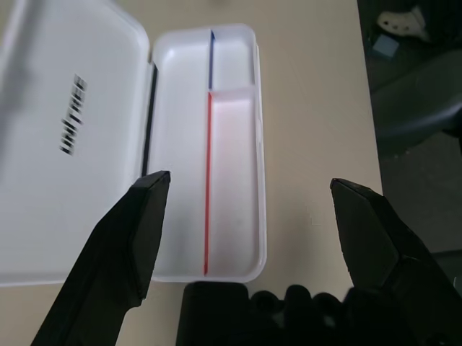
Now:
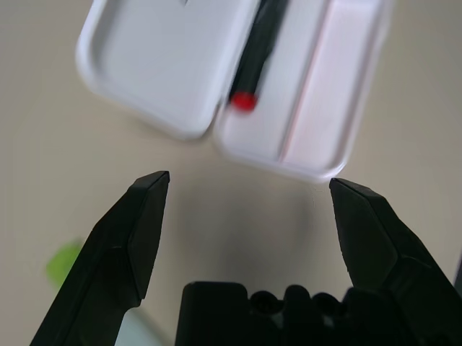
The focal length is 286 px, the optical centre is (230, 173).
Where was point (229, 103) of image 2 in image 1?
hidden
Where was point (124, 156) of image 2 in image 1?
[48, 300]
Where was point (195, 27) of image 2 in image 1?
[91, 159]
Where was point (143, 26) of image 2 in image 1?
[28, 182]
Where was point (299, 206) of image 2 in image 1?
hidden
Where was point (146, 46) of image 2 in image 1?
[36, 199]
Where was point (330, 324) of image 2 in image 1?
on the gripper
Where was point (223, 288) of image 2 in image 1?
on the gripper
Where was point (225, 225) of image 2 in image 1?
out of view
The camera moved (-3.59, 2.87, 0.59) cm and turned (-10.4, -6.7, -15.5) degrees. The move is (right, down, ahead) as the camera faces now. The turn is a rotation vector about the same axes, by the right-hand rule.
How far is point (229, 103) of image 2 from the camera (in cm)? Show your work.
Same point in image 1: hidden, so can't triangulate
Depth ≈ 19.1 cm
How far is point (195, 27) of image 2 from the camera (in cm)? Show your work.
Same point in image 1: (91, 159)
Lens distortion: small
With the camera's turn undone = (91, 159) rotated by (10.4, 6.7, 15.5) degrees = (141, 76)
Parallax in x = 141 - 195 = -54 px
Pixels from centre = 141 - 230 = -89 px
Depth = (focal length * move right - pixels from centre * move ahead) / parallax = (286 * (-3.59) - (-89) * 0.59) / (-54) = (-1026.74 - (-52.51)) / (-54) = -974.23 / (-54) = 18.0 cm
